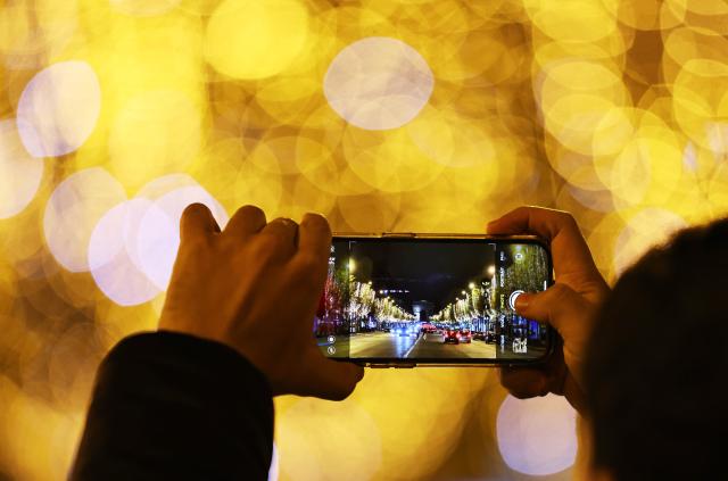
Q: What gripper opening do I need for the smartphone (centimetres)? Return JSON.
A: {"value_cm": 7.3}
